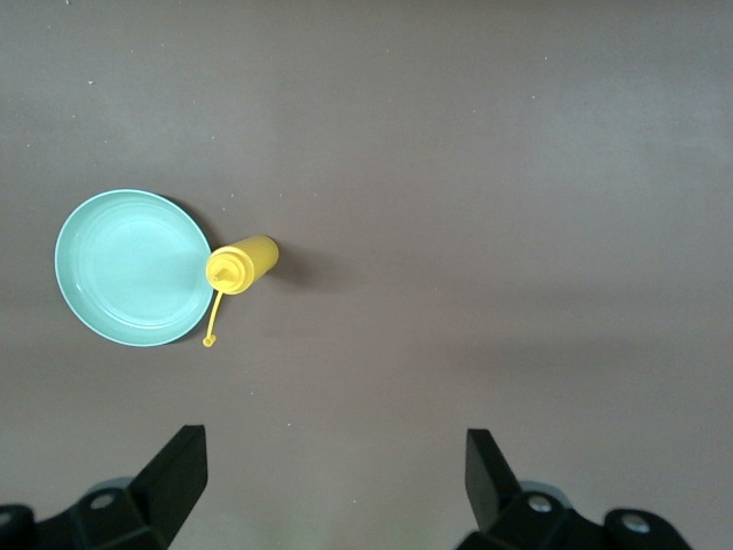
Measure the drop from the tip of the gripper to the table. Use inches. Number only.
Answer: 16.3
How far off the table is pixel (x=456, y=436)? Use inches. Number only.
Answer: 0.0
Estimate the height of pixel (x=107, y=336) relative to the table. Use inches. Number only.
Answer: 1.0
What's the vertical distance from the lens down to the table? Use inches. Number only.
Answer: 22.2
